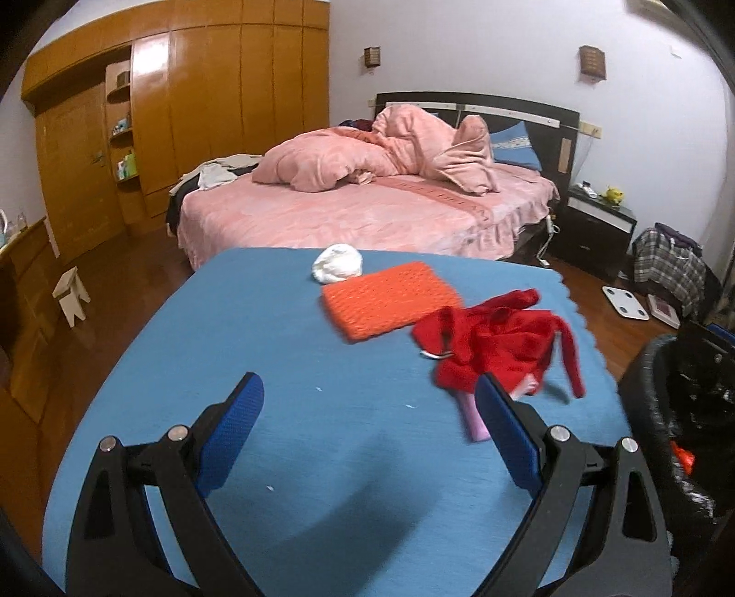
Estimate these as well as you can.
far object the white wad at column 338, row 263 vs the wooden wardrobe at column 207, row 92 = the wooden wardrobe
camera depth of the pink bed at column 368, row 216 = 71.7 centimeters
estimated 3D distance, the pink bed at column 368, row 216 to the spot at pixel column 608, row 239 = 154.0 centimeters
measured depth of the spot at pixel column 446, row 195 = 93.3 centimeters
